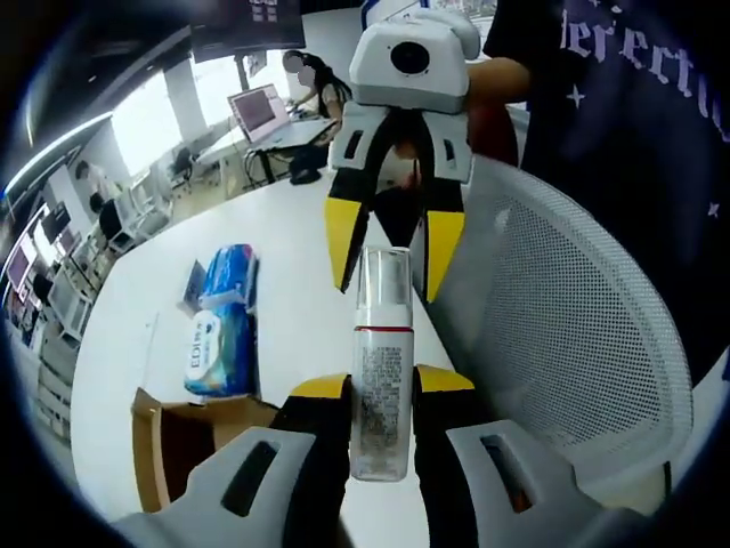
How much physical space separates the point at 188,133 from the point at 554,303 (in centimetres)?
554.7

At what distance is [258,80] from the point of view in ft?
10.037

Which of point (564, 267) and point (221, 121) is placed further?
point (221, 121)

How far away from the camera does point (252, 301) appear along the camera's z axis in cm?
39.1

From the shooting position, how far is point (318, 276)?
0.416 meters

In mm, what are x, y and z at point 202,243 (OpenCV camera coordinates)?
(-487, -57, 554)

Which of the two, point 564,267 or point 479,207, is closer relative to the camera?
point 564,267

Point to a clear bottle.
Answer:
(381, 377)

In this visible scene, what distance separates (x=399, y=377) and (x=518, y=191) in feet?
0.750

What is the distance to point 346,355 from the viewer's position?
0.309 meters

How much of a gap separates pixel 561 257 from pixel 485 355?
151 mm

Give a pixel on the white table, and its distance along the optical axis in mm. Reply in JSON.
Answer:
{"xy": [302, 285], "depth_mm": 406}

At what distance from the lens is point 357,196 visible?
129mm

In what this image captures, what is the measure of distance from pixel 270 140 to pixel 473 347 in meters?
0.927

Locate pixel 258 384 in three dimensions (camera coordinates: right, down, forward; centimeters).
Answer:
(-16.5, 17.0, 28.3)

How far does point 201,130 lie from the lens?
3279 millimetres

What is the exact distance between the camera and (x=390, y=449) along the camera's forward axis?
0.085m

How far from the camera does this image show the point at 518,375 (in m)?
0.216

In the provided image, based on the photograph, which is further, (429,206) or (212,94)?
(212,94)

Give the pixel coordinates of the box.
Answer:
(188, 440)
